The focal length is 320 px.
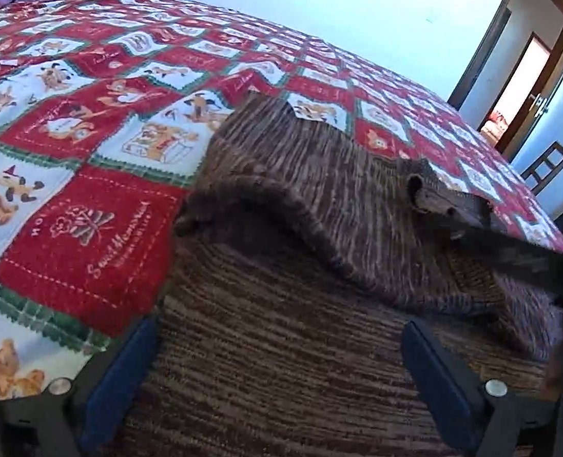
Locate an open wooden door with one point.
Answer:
(562, 66)

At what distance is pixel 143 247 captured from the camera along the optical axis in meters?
0.13

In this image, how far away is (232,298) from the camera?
0.415ft

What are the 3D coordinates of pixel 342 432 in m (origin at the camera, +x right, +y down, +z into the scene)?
(0.024, 0.077, 0.100)

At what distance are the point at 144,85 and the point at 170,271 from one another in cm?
23.6

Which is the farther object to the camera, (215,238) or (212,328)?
(215,238)

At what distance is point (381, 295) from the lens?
15.9cm

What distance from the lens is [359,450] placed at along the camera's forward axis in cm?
9.6

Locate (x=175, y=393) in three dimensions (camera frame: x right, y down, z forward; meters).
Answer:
(-0.036, 0.056, 0.091)

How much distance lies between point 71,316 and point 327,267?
4.78 inches

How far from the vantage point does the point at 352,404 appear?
11.0cm

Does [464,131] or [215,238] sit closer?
[215,238]

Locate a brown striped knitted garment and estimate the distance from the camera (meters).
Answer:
(316,346), 0.124 meters

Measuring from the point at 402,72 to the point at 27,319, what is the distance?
2405 millimetres

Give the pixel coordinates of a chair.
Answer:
(548, 167)

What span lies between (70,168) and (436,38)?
2.42 metres

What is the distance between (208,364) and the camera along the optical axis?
0.338 feet

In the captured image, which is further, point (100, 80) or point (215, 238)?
point (100, 80)

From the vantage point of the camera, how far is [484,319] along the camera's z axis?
17.4 cm

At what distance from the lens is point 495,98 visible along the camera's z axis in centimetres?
329.1
